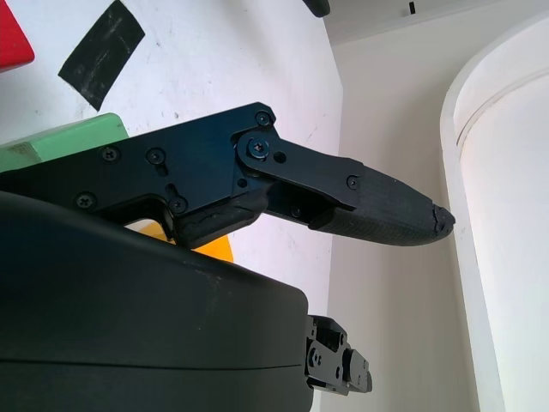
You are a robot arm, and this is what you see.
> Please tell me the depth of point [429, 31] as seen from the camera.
1391mm
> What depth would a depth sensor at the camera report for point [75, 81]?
204mm
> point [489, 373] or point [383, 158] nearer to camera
point [489, 373]
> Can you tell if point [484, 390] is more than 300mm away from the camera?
yes
